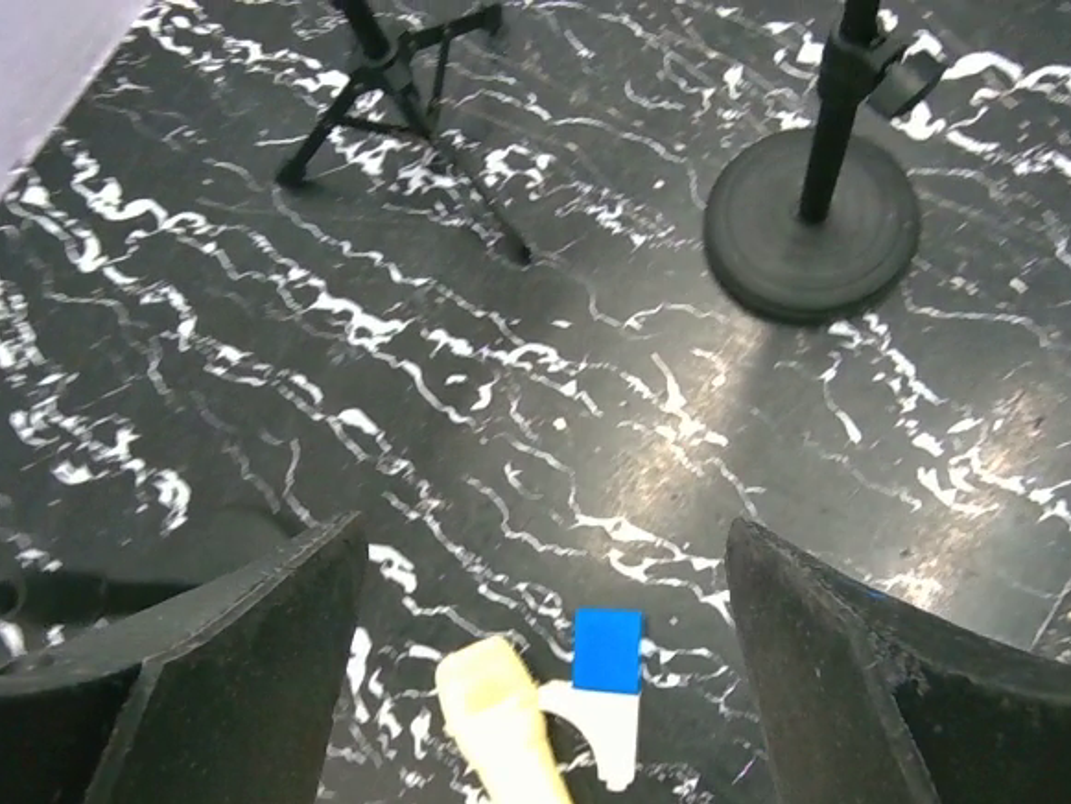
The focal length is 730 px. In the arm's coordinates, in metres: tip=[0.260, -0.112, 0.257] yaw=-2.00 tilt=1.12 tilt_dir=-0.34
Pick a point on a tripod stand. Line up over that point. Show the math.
Tripod stand: at (386, 69)
Going straight down, the gripper lands at: (629, 592)
Error right in the image ≈ -0.117 m
Error up in the image ≈ 0.264 m
Image right, in the arm's axes = (cos(yaw), sin(yaw)) = (cos(-2.00), sin(-2.00)) = (-0.416, -0.909)
Image up, in the arm's axes = (-sin(yaw), cos(yaw)) = (0.909, -0.416)
Move = error right * image right + error up * image up = -0.117 * (-0.416, -0.909) + 0.264 * (0.909, -0.416) = (0.289, -0.003) m
Goal = tip + move = (0.260, -0.112) + (0.289, -0.003) = (0.549, -0.115) m
Distance to move = sqrt(0.289^2 + (-0.003)^2) = 0.289 m
Already lined up (within 0.02 m)? 0.289 >= 0.02, so no
